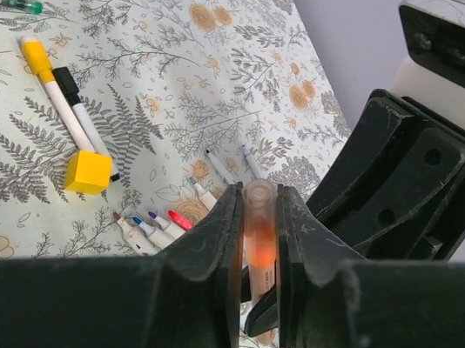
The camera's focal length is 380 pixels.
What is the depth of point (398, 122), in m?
0.171
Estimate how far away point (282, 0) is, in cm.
64.6
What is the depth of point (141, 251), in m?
0.306
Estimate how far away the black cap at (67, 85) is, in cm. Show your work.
Physical size ≈ 3.2 cm
Edges: (58, 67), (77, 102)
Apparent size = √((77 - 58)² + (102 - 67)²) = 40 px
Distance from the camera = focal length × physical size / apparent size = 380 × 3.2 / 40 = 30.4 cm
